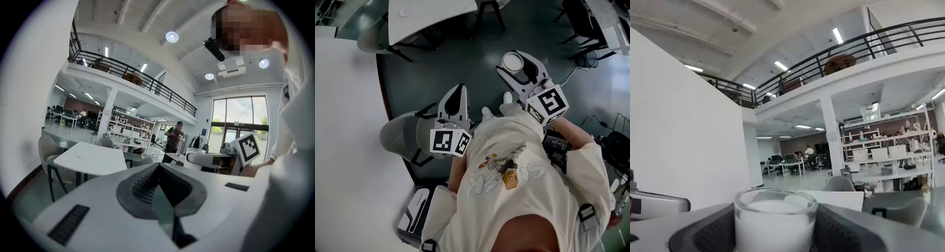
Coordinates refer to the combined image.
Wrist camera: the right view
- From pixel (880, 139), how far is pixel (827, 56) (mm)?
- roughly 2474 mm
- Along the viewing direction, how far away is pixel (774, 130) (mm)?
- roughly 6912 mm
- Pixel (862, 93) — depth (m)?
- roughly 3.67 m
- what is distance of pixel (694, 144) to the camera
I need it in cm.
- roughly 117 cm
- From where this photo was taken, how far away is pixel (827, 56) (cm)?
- roughly 333 cm
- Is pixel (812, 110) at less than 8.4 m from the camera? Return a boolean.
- true
